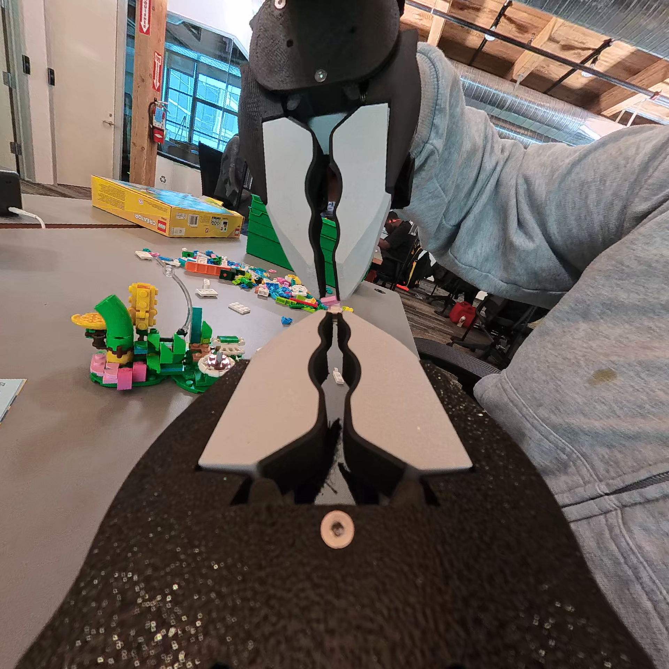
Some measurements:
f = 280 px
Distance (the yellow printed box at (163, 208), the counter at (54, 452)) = 54.4 centimetres.
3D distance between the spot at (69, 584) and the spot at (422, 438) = 14.5 centimetres.
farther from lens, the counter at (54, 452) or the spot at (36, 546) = The counter at (54, 452).
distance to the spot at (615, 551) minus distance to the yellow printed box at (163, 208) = -40.0 centimetres.
